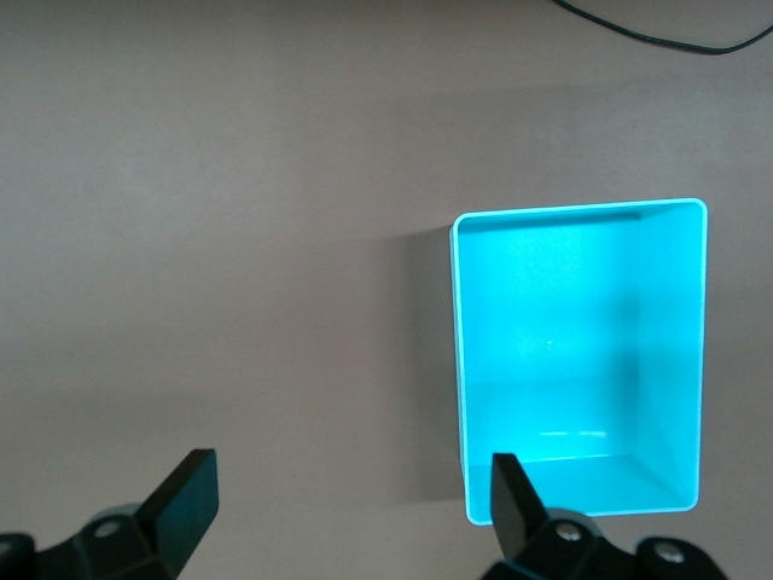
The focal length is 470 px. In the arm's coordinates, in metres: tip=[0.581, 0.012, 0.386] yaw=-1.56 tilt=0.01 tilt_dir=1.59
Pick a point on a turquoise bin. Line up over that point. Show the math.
Turquoise bin: pixel (581, 299)
Where the gripper would land: (380, 307)
Gap right in the picture ~ 0.231 m
Gap up in the picture ~ 0.005 m
Picture right, in the arm's axes = (cos(yaw), sin(yaw)) = (cos(-1.56), sin(-1.56)) = (0.011, -1.000)
Picture up, in the arm's axes = (-sin(yaw), cos(yaw)) = (1.000, 0.011)
Move = gap right * picture right + gap up * picture up = 0.231 * (0.011, -1.000) + 0.005 * (1.000, 0.011) = (0.008, -0.231) m
New position = tip + move = (0.581, 0.012) + (0.008, -0.231) = (0.589, -0.219) m
Length of the move = sqrt(0.008**2 + (-0.231)**2) = 0.231 m
Lined up already (within 0.02 m)? 0.231 >= 0.02, so no
